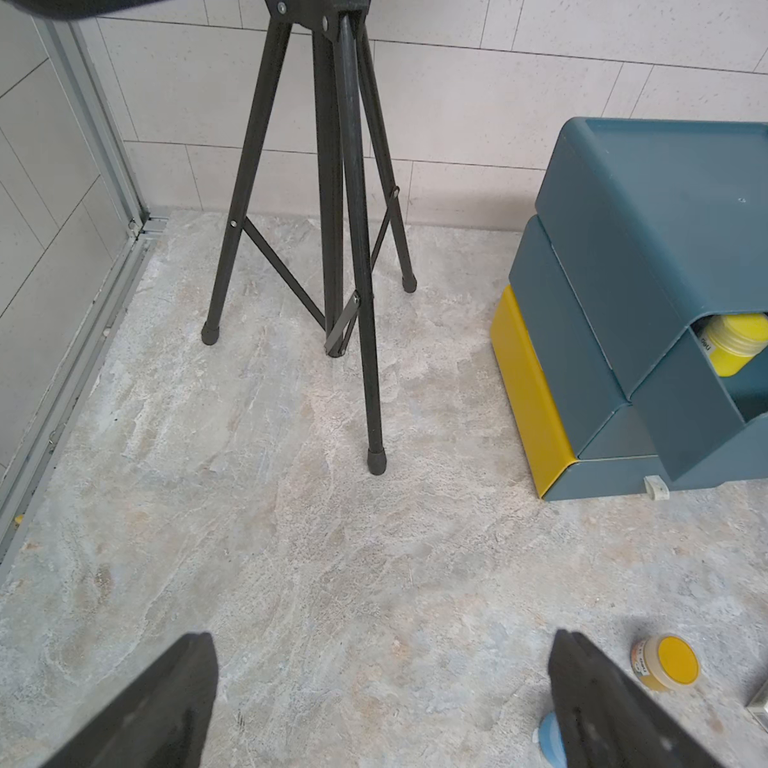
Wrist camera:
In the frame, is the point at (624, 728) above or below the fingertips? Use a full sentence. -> In the frame, the point at (624, 728) is below the fingertips.
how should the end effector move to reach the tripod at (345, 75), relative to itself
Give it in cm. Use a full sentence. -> I'd say 2.2 centimeters to the left, 13.2 centimeters up and 23.0 centimeters forward.
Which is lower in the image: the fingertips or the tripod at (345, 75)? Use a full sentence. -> In the image, the fingertips appear lower than the tripod at (345, 75).
